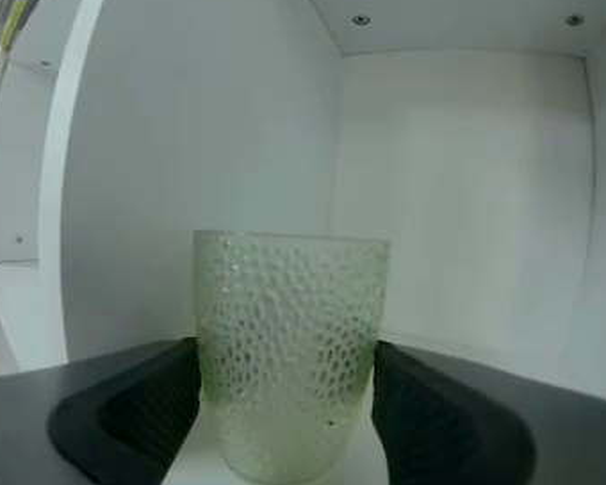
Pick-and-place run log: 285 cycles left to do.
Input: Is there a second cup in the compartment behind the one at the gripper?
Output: No, just the one cup.
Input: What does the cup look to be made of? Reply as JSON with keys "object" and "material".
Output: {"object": "cup", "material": "clear glass or plastic"}
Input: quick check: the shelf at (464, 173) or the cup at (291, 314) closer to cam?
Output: The cup
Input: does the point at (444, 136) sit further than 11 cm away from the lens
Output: Yep
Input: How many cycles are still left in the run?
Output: There are 285 cycles left to do.
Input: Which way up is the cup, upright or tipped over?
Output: The cup is upright with its rim at the top.
